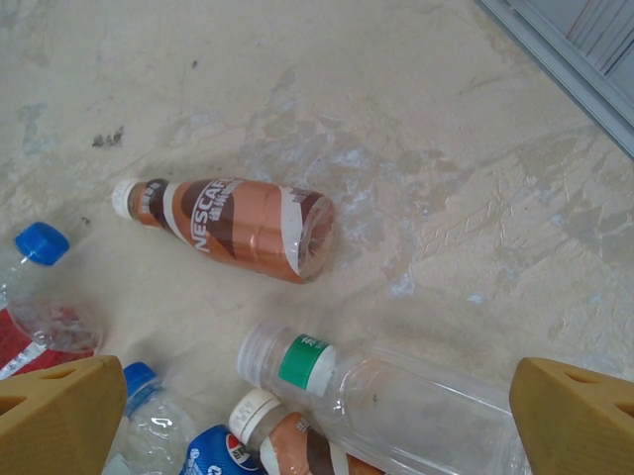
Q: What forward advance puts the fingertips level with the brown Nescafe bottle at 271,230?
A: About 13.0 cm
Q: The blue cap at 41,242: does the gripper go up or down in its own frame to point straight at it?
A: Down
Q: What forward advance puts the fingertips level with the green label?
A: About 10.2 cm
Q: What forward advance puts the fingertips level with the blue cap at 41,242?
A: About 17.3 cm
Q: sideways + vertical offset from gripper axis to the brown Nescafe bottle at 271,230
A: Left: 2.7 cm, down: 2.5 cm
